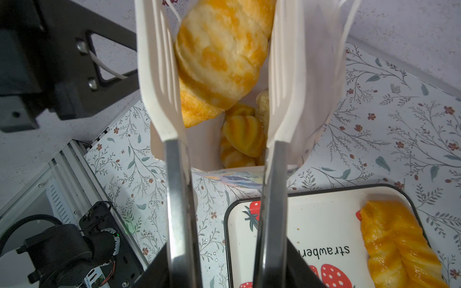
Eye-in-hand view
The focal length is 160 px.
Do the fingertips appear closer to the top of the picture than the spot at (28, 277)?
Yes.
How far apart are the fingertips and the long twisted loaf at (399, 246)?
About 35.2 cm.
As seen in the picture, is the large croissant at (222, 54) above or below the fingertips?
In the picture, the large croissant at (222, 54) is above the fingertips.
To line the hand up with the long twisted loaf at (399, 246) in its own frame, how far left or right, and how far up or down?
Move 28.5 cm right and 18.1 cm down.
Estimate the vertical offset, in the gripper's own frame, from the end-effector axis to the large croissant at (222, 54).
Approximately 8.7 cm up.
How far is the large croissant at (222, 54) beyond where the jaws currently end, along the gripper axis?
4.9 cm from the fingertips.
